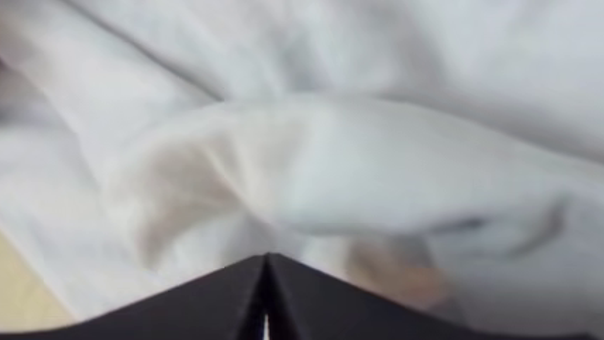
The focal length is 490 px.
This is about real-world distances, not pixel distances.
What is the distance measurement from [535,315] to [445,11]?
0.077 meters

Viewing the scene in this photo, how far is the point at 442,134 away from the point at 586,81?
0.036 meters

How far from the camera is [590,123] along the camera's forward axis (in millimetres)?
94

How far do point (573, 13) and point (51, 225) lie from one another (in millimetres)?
201

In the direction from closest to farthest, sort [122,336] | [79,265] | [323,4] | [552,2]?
[122,336] < [552,2] < [323,4] < [79,265]

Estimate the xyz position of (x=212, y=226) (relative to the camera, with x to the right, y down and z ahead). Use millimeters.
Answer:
(-26, 17, 139)

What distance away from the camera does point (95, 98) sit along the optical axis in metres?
0.157

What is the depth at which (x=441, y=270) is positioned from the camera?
0.115 m

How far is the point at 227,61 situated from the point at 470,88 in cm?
6.8

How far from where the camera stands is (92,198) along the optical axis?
17.2cm

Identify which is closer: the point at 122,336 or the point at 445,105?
the point at 122,336

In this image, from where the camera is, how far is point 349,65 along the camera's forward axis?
0.118 m

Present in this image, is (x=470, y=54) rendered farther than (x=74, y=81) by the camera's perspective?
No

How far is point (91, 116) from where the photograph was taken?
0.160 metres

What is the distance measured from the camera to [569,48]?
9.5 centimetres

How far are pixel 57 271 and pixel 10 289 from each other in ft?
0.199

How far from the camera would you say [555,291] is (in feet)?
0.333

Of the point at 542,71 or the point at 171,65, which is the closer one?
the point at 542,71

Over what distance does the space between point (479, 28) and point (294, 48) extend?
0.159 ft

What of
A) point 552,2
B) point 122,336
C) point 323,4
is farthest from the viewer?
point 323,4

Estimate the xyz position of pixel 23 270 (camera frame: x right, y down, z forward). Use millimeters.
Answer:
(-143, 54, 218)

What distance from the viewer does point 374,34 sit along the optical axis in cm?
11.5

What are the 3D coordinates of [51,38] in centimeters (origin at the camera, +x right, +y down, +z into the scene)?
(-9.6, -5.0, 16.4)
